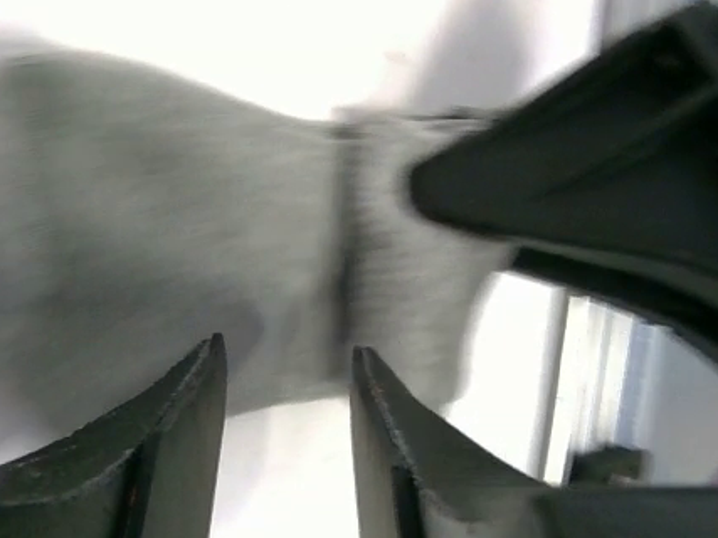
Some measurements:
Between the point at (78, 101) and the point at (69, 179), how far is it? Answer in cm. 1.6 centimetres.
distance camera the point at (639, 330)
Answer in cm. 35.1 centimetres.
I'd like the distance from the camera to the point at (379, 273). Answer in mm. 178 millimetres.
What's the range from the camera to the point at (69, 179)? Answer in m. 0.136 metres.
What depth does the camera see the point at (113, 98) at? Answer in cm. 14.1 centimetres.
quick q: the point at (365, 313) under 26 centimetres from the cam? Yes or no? Yes.
